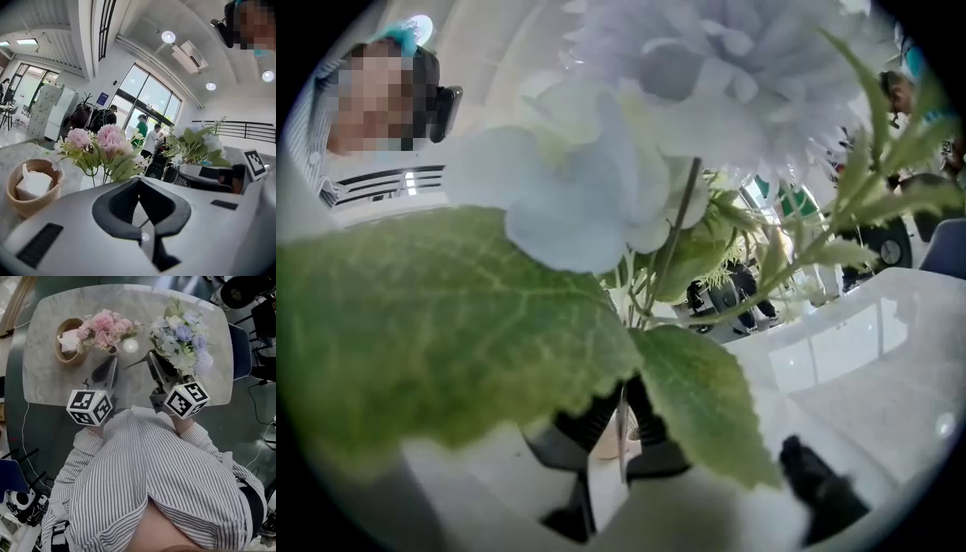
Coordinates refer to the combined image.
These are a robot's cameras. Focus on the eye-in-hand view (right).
> Along the viewing direction, how far away is the point at (691, 311)?
2.96 m.
> How far away from the viewer does the point at (694, 305) sit?
2.79 m.
> How far from the point at (691, 311) is the point at (694, 305)?
0.23 m.
